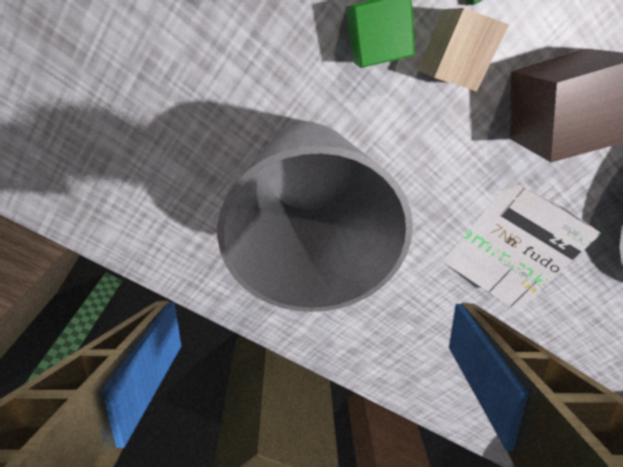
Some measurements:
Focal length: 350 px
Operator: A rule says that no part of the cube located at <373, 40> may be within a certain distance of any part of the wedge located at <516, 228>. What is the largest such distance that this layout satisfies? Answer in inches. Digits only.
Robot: 4.6
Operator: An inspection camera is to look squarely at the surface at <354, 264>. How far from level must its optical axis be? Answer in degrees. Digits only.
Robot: 9
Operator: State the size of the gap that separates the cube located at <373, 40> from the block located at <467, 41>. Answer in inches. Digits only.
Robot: 0.5
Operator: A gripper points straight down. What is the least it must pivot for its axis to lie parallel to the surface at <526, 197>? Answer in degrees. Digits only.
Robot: 62
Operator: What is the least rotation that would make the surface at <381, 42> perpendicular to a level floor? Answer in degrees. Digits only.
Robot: 90
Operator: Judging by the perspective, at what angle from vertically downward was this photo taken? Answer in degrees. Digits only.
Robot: 32
